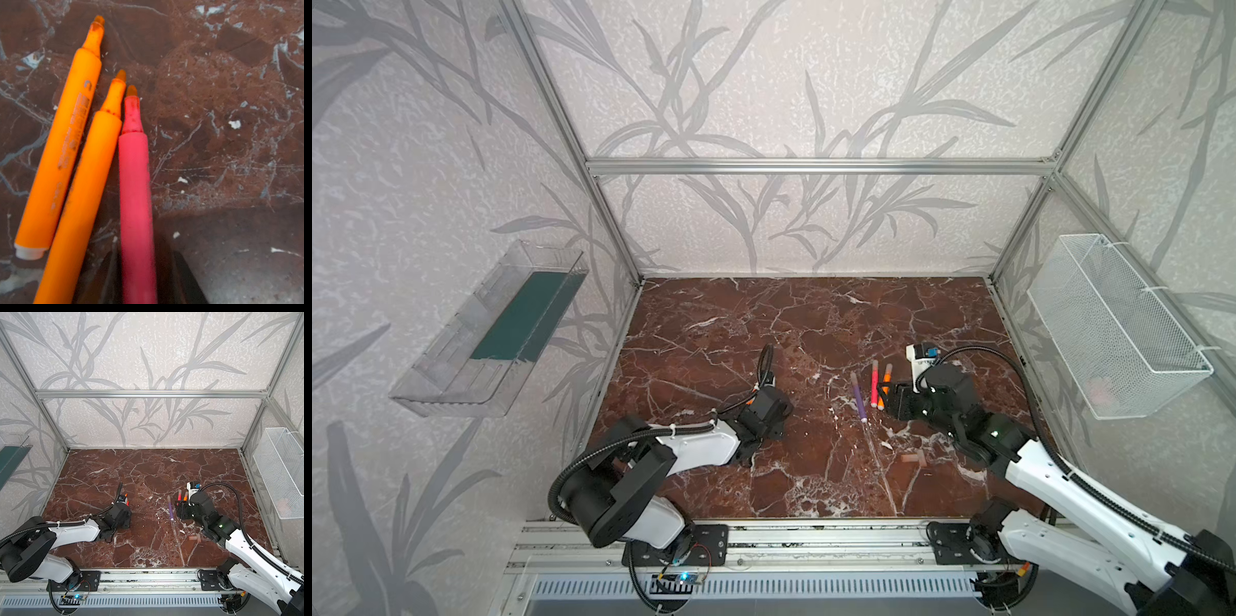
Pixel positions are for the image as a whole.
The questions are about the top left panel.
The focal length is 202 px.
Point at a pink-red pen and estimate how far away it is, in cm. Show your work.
Location: (134, 188)
Opposite edges: (120, 208), (151, 207)
Size in pixels = sqrt((151 - 120)^2 + (208 - 207)^2) = 31 px
Actual size: about 1.5 cm
Distance = focal length * actual size / size in pixels = 202 * 1.5 / 31 = 9.8 cm
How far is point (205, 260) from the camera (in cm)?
9.9
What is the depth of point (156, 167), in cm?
10.8
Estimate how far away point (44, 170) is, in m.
0.09
